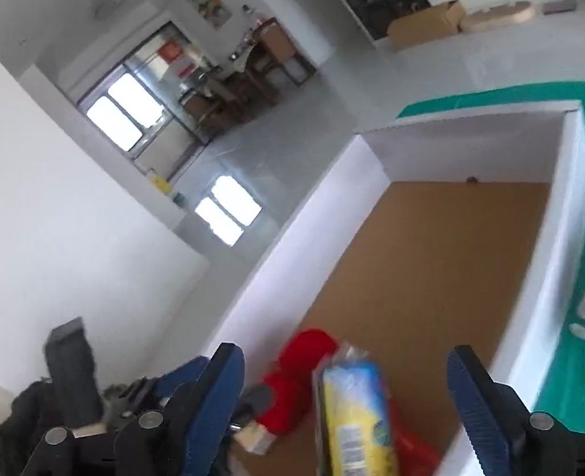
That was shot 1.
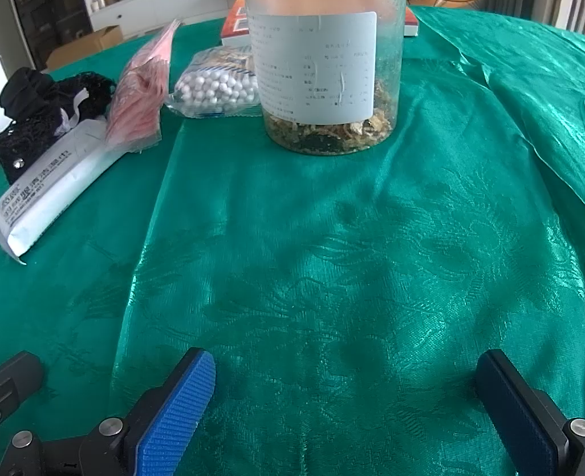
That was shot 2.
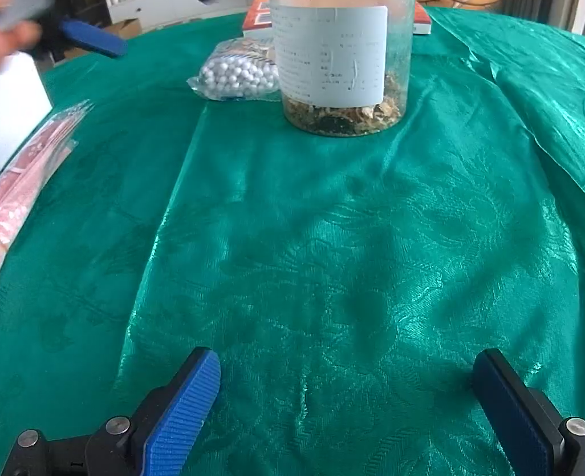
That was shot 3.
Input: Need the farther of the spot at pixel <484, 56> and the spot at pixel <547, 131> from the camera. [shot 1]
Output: spot at pixel <484, 56>
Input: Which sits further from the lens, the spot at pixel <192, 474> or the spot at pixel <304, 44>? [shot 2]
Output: spot at pixel <304, 44>
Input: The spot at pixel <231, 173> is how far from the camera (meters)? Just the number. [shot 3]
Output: 0.19
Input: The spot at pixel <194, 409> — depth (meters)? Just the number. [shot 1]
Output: 0.07
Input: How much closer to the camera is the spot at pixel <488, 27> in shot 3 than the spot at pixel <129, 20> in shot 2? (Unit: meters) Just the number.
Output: 1.90
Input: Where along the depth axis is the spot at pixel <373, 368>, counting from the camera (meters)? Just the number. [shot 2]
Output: 0.12
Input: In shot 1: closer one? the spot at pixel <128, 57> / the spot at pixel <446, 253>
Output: spot at pixel <446, 253>
